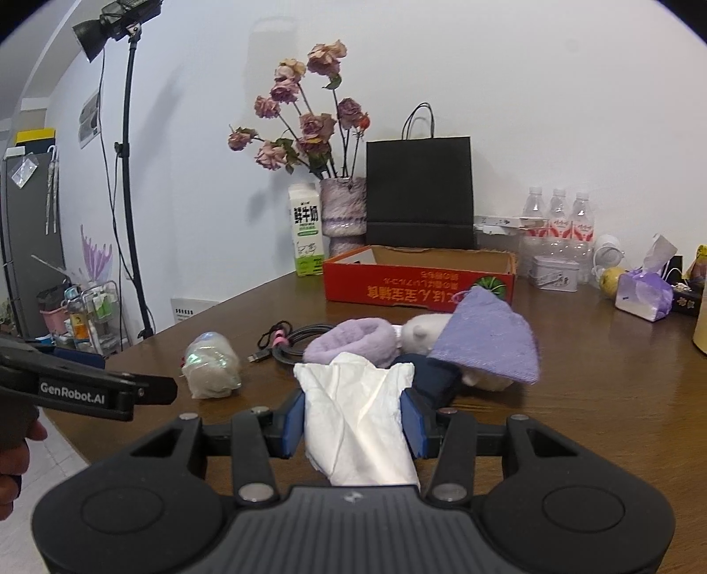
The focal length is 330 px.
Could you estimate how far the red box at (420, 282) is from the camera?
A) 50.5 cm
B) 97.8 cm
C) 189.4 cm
A
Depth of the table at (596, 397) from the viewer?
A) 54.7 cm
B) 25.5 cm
B
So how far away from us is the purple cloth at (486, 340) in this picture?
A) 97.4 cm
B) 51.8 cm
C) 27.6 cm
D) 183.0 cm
C
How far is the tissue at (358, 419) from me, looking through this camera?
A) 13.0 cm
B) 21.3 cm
A
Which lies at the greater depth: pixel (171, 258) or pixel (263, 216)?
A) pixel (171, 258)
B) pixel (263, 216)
A
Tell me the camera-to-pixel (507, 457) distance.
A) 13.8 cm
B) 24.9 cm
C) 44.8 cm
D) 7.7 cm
D
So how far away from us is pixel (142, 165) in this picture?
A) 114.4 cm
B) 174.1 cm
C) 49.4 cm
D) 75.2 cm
A
